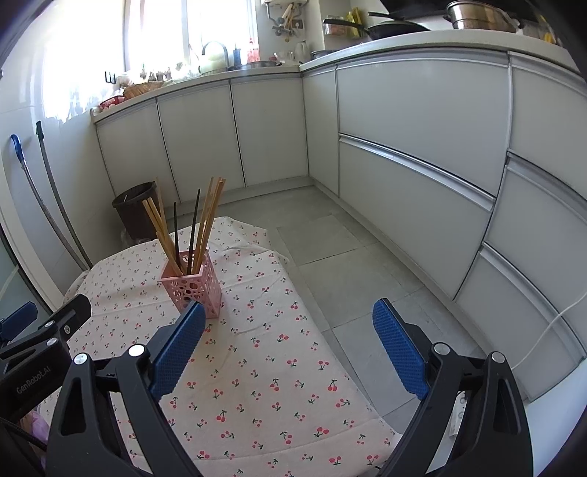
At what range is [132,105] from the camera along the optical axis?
0.811 meters

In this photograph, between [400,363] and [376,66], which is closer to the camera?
[400,363]

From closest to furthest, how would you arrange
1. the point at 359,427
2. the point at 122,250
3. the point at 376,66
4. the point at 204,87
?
the point at 359,427, the point at 376,66, the point at 204,87, the point at 122,250

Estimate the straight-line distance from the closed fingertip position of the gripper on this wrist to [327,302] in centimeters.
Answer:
59.7

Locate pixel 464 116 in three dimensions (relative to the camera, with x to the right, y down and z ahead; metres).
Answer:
(0.391, -0.282, 0.329)

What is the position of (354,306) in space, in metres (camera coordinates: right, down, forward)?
(0.205, 0.201, 0.667)

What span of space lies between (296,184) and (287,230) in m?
0.477

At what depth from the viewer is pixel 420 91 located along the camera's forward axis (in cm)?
42.0

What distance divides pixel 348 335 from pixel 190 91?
128.3 cm

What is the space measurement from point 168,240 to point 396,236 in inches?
27.64

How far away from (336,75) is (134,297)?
1030 millimetres

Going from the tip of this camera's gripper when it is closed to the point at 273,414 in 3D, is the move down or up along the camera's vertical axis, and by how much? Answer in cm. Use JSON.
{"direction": "down", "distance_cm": 18.0}

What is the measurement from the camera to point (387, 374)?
1.546 feet

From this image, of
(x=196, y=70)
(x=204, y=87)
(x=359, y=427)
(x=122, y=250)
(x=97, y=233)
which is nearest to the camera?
(x=359, y=427)

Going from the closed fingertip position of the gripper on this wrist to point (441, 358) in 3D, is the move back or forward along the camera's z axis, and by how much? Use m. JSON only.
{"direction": "back", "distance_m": 0.074}

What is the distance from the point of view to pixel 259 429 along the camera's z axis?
0.679ft

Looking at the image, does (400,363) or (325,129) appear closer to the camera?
(400,363)

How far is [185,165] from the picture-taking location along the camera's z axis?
1.110 metres

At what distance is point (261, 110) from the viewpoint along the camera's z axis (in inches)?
42.54

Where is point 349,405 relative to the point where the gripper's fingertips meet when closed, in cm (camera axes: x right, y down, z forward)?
(7.5, 16.8, 9.4)

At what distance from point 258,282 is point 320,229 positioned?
658 mm

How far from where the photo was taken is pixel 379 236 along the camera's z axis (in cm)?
90.2

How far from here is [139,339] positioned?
0.318 m

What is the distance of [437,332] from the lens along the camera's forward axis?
534mm

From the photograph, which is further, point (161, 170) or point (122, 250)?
point (161, 170)

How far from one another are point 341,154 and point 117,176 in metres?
1.220

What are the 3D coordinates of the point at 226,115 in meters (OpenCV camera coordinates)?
(-0.334, -0.679, 1.038)
